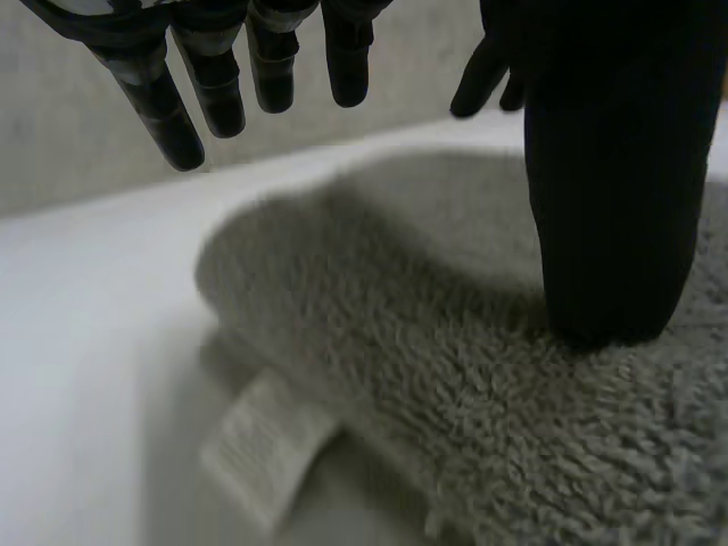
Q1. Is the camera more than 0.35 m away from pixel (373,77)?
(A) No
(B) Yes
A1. B

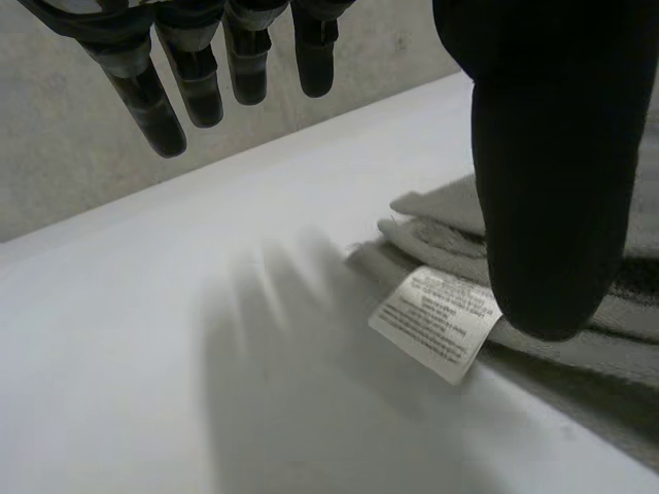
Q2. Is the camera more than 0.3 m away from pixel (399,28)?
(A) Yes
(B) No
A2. A

